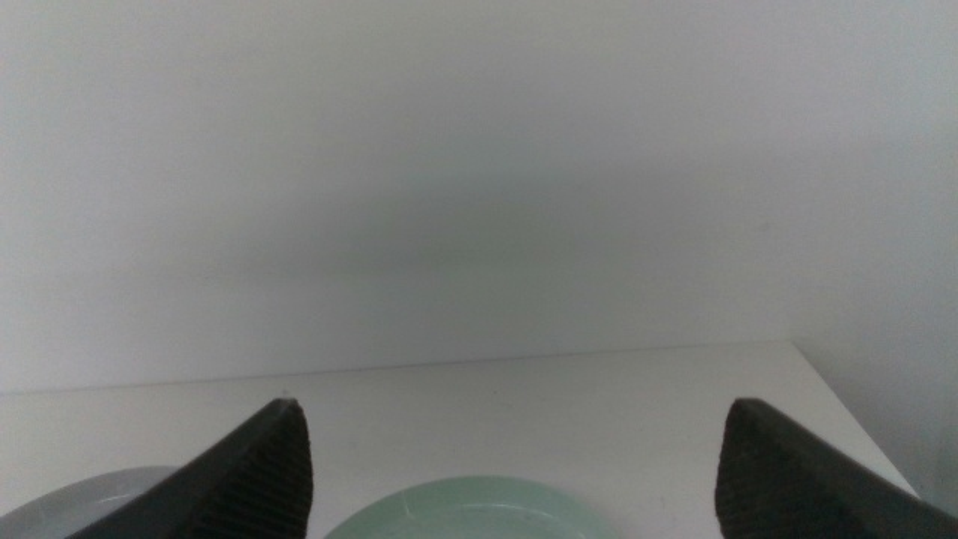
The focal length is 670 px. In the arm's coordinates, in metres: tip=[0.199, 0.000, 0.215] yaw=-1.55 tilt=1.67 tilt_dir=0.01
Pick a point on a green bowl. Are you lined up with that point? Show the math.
Green bowl: at (464, 508)
Spot straight below the gripper: below the image
Gap right in the image ≈ -0.042 m
Gap up in the image ≈ 0.282 m
Image right, in the arm's axes = (cos(yaw), sin(yaw)) = (cos(-1.55), sin(-1.55)) = (0.021, -1.000)
Image up, in the arm's axes = (-sin(yaw), cos(yaw)) = (1.000, 0.021)
Move = gap right · image right + gap up · image up = -0.042 · (0.021, -1.000) + 0.282 · (1.000, 0.021) = (0.281, 0.048) m
Goal = tip + move = (0.199, 0.000) + (0.281, 0.048) = (0.480, 0.048) m
Distance to move = √(0.281² + 0.048²) = 0.285 m
Lined up (within 0.02 m)? 0.285 ≥ 0.02, so no
